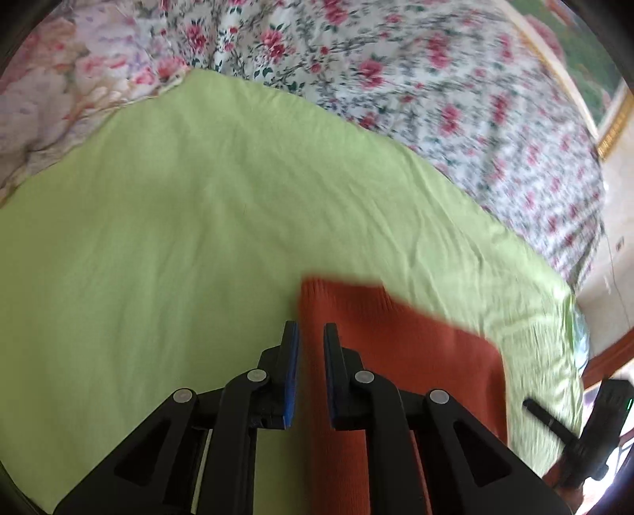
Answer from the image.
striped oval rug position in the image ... no striped oval rug in this image
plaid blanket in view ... false
the surface at 304,107 distance from lens ... 29 cm
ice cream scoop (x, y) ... can't see any ice cream scoop
green sheet pixel ... 178,257
